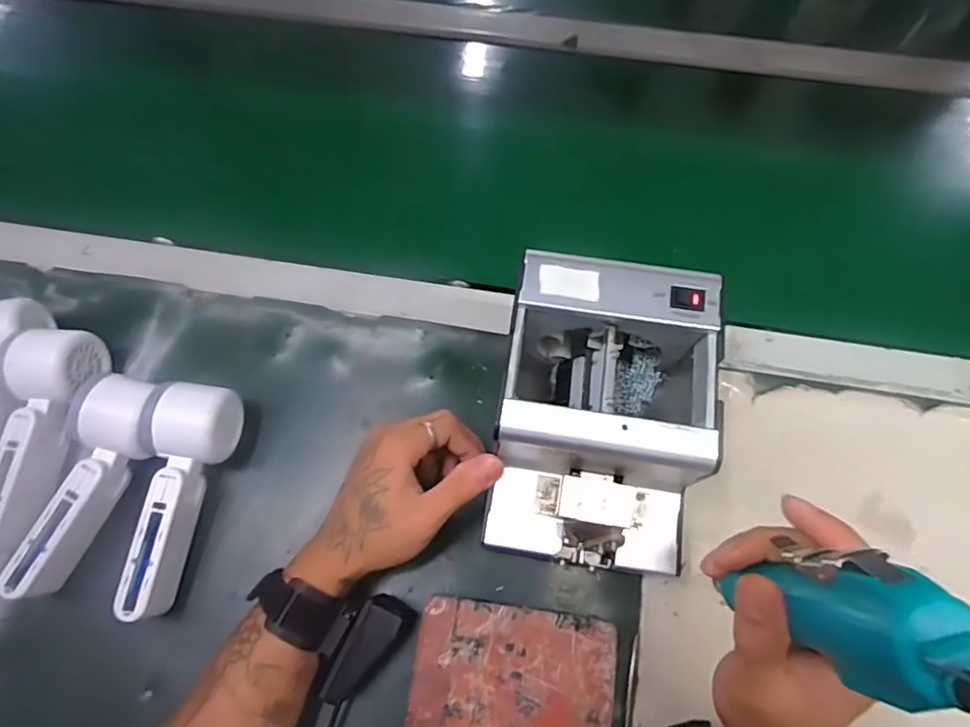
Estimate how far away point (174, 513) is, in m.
0.394
